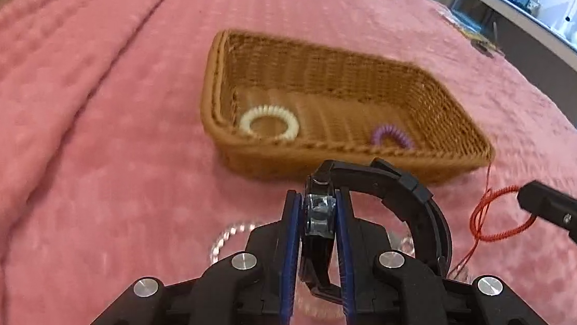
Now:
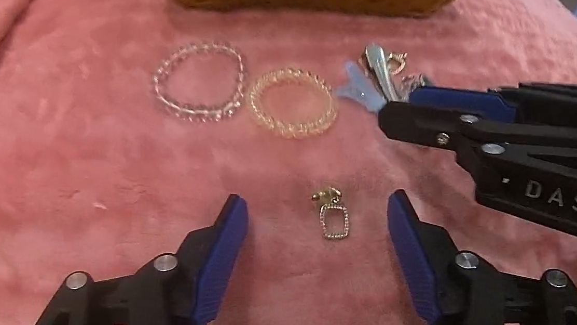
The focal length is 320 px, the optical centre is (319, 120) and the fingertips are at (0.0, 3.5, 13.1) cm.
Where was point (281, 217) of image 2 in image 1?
out of view
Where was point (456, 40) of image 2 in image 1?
[464, 209]
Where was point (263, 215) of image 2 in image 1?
out of view
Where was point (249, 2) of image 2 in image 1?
[290, 177]
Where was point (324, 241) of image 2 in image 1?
out of view
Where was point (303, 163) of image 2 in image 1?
out of view
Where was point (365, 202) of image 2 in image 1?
out of view
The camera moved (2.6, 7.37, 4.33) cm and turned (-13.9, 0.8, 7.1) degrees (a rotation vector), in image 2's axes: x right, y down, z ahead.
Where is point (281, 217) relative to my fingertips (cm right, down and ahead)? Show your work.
In image 1: out of view, so can't triangulate
Estimated depth ≈ 13.1 cm
Right of the camera = (x − centre x) × depth / focal length = (281 − 319) × 13.1 / 320 = -1.6 cm
Down from the camera = (y − centre y) × depth / focal length = (217 − 120) × 13.1 / 320 = 4.0 cm
From the fingertips = (right, down, depth) − fingertips = (-1.6, 4.0, 13.1) − (0.0, 3.5, 13.1) = (-1.6, 0.5, 0.0) cm
Between the fingers? yes
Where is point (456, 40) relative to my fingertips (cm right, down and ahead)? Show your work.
In image 1: (464, 209)
Lens distortion: too large to triangulate
Estimated depth ≈ 27.8 cm
Right of the camera ≈ 13.0 cm
Down from the camera ≈ -7.6 cm
From the fingertips = (right, down, depth) − fingertips = (13.0, -7.6, 27.8) − (0.0, 3.5, 13.1) = (13.0, -11.1, 14.7) cm
Between the fingers? no
